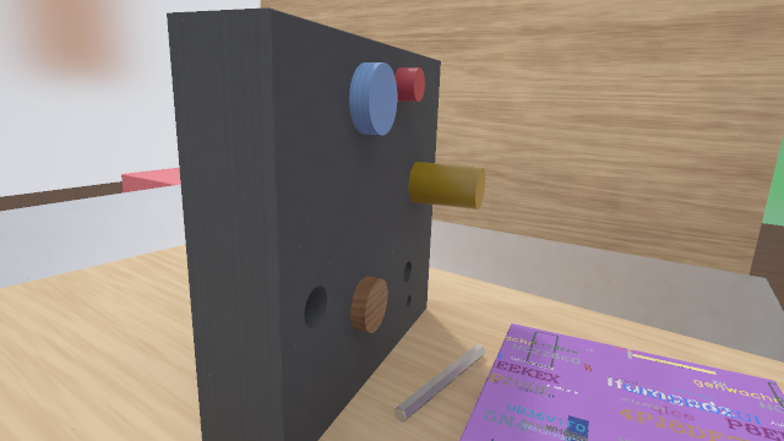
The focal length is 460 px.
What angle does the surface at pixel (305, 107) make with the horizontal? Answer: Around 90°
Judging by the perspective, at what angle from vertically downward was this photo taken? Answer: Around 75°
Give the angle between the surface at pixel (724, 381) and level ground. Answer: Around 0°
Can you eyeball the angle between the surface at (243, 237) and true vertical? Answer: Around 0°
